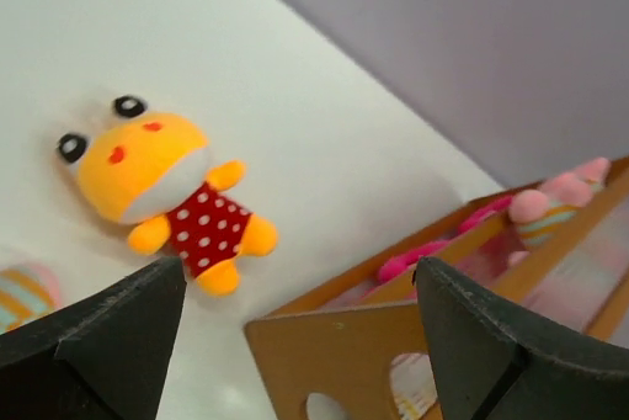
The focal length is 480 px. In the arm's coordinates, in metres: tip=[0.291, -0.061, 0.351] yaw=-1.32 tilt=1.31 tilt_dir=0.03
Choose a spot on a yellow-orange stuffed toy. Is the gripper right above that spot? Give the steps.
Yellow-orange stuffed toy: pixel (147, 176)
Going straight down, the gripper lands at: (52, 340)
Gap right in the image ~ 0.034 m
Gap up in the image ~ 0.129 m
Image right, in the arm's axes = (cos(yaw), sin(yaw)) = (cos(-1.32), sin(-1.32)) = (0.248, -0.969)
Image up, in the arm's axes = (-sin(yaw), cos(yaw)) = (0.969, 0.248)
Move = gap right * image right + gap up * image up = 0.034 * (0.248, -0.969) + 0.129 * (0.969, 0.248) = (0.133, -0.001) m
Goal = tip + move = (0.291, -0.061) + (0.133, -0.001) = (0.424, -0.062) m
Distance to move = sqrt(0.133**2 + (-0.001)**2) = 0.133 m
Lined up (within 0.02 m)? 0.133 >= 0.02, so no
